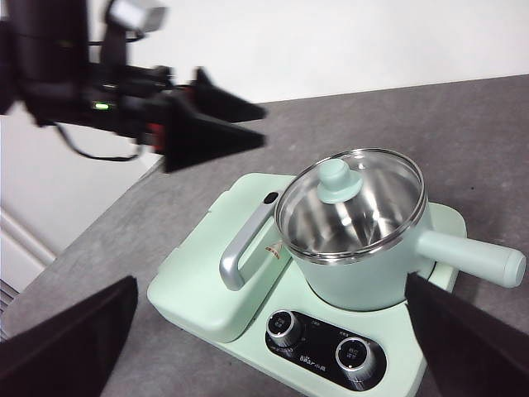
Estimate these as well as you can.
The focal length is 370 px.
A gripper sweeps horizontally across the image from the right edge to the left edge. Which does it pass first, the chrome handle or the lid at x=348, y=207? The lid.
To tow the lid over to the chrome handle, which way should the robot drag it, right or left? Left.
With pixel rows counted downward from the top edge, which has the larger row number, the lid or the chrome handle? The chrome handle.
